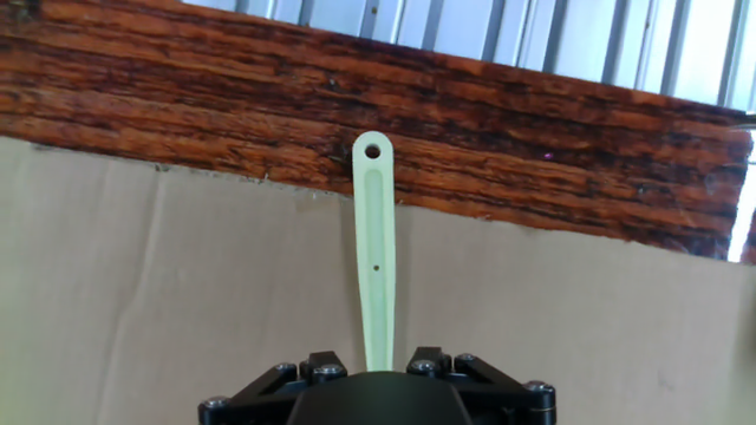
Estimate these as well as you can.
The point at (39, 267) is 0 mm above the table.
